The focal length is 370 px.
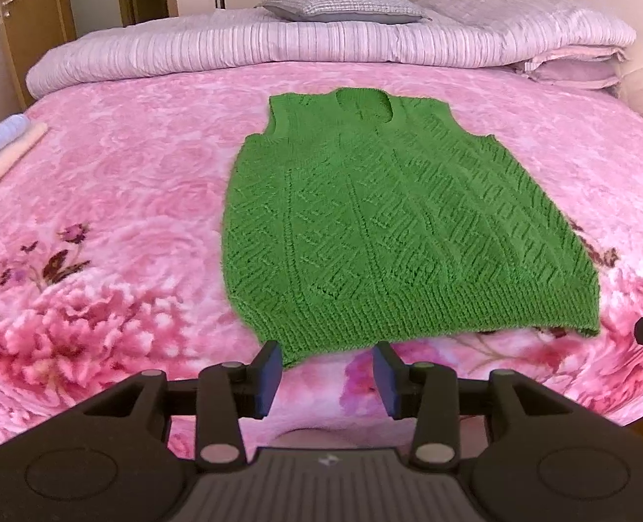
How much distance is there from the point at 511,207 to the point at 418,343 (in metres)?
0.221

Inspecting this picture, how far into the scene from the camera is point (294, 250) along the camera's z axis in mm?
339

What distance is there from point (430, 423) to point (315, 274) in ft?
0.813

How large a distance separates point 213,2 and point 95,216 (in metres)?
1.635

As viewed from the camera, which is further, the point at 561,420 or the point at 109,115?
the point at 109,115

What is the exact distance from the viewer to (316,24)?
78.3 centimetres

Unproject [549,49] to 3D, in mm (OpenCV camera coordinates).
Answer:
(630, -591, 750)

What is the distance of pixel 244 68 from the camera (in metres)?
0.798

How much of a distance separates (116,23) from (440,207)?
2530 millimetres

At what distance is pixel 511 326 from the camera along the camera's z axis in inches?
10.78

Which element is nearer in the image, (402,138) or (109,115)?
(402,138)

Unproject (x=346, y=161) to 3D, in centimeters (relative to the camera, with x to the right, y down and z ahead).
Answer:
(3.1, -12.4, 44.8)

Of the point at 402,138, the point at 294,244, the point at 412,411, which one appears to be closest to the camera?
the point at 412,411

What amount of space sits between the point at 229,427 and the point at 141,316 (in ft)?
0.882

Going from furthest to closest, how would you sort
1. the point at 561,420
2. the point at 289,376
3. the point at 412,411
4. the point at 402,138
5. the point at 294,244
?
the point at 402,138 > the point at 294,244 > the point at 289,376 > the point at 412,411 > the point at 561,420

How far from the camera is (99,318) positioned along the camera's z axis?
0.956 ft

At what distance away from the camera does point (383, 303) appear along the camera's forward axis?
295 millimetres

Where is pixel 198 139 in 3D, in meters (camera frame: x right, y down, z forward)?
(-0.200, -0.197, 0.552)

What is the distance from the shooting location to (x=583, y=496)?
1.57 inches

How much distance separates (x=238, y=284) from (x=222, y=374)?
22.4 cm

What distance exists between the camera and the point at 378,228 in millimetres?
353

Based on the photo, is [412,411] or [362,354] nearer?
[412,411]

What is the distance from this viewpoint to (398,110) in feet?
1.955
